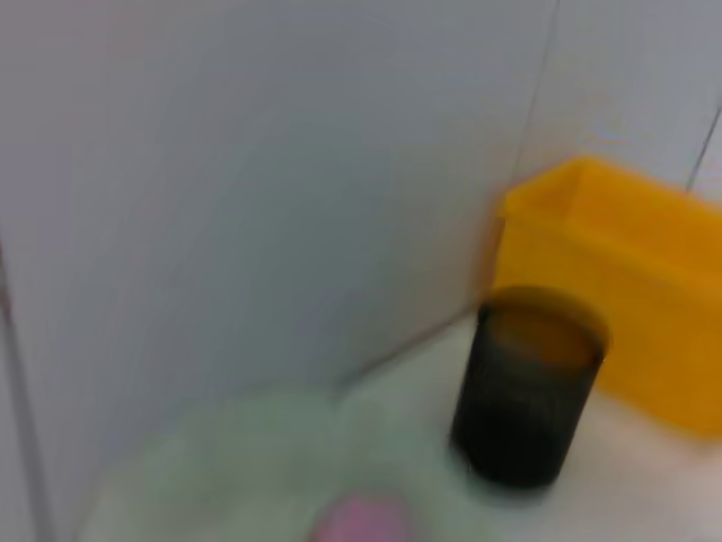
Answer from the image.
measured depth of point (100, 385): 37 cm.
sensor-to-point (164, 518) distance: 39 cm.
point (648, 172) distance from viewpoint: 78 cm.
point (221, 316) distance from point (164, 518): 12 cm.
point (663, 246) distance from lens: 60 cm.
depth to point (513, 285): 58 cm.
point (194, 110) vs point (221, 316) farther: Point (221, 316).
